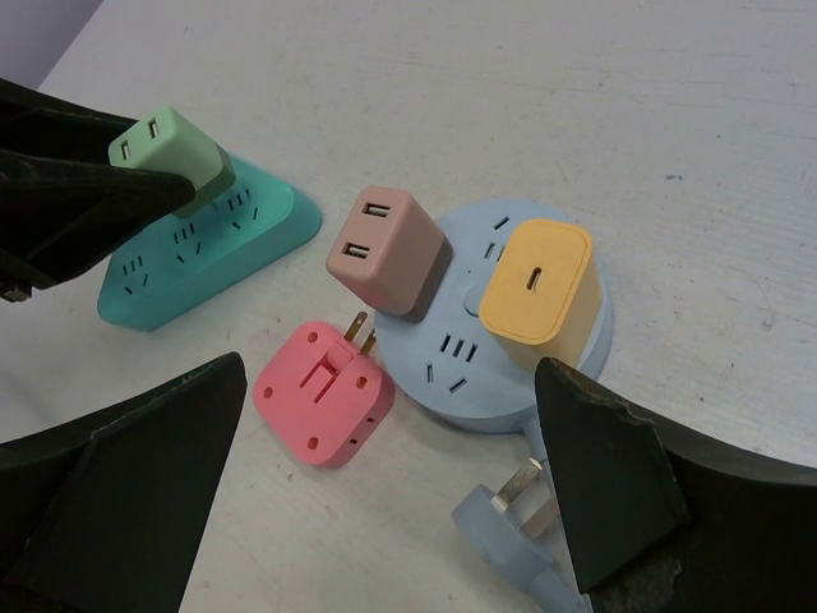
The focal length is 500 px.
Q1. In a horizontally mirrored copy of this shot, the pink plug at (322, 395) sits on which side of the yellow charger at (536, 294), left or right?
A1. right

Q2. If you scanned the image starting at its left edge, which would you reach last, the yellow charger at (536, 294) or the teal strip at (218, 249)?
A2. the yellow charger

Q3. Of the pink plug at (322, 395) and the yellow charger at (536, 294), is the yellow charger at (536, 294) the one that isn't nearer the camera?
A3. no

Q4. Holding the green plug at (167, 153) still, which way must the gripper be shifted, right or left as the camera sees it, to end up at the green plug at (167, 153)?
A4. left

Q5. Of the teal strip at (218, 249) or the round blue power strip at (472, 370), which one would someone be wrong to call the one on the left in this photo?
A5. the round blue power strip

Q6. Switching sharp focus from the teal strip at (218, 249) to the brown-pink charger at (384, 249), should the focus distance move farther or nearer?
A6. nearer

